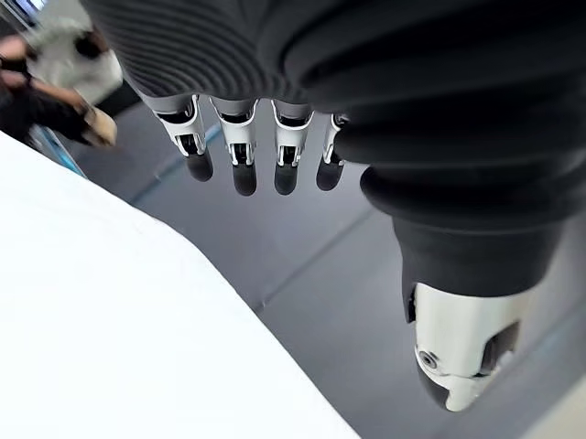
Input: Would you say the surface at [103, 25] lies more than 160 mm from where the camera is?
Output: No
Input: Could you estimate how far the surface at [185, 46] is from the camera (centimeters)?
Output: 6.8 cm
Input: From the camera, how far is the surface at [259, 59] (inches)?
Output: 2.5 in
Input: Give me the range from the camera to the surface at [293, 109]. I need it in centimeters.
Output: 14.1 cm
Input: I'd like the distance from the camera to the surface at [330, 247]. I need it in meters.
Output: 1.070 m
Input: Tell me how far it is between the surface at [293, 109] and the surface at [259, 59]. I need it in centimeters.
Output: 7.9 cm
